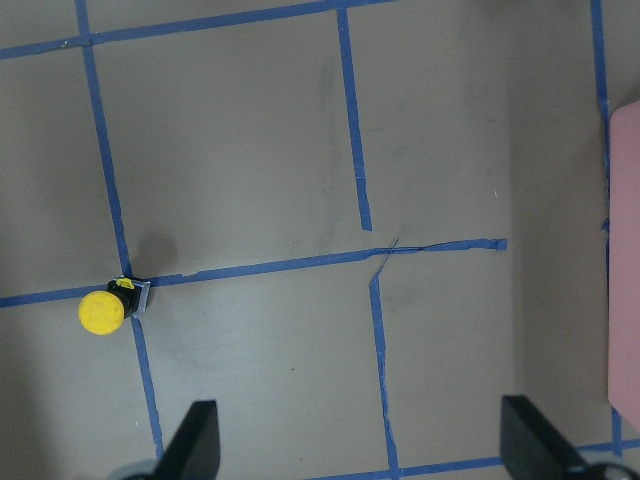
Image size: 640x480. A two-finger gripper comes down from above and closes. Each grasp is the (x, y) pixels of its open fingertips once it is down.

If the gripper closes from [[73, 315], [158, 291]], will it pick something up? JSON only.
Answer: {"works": true}

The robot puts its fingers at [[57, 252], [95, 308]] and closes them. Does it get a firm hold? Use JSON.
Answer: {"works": false, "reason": "finger_hits_object"}

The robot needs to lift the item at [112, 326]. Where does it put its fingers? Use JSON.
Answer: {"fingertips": [[97, 276], [133, 332]]}

